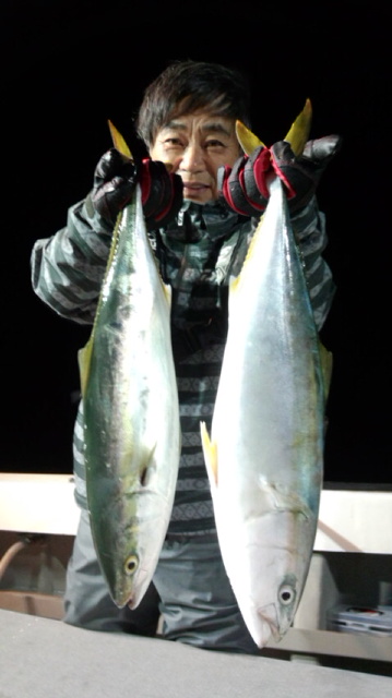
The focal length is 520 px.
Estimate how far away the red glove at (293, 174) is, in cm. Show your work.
Edges: (219, 170), (332, 159)
True size ≈ 14.0 cm
Apparent size = √((332 − 219)² + (170 − 159)²) = 114 px
Depth = focal length × true size / apparent size = 520 × 14.0 / 114 = 63.9 cm
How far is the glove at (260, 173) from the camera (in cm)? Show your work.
Edges: (219, 172), (330, 160)
True size ≈ 13.9 cm
Apparent size = √((330 − 219)² + (172 − 160)²) = 112 px
Depth = focal length × true size / apparent size = 520 × 13.9 / 112 = 64.5 cm
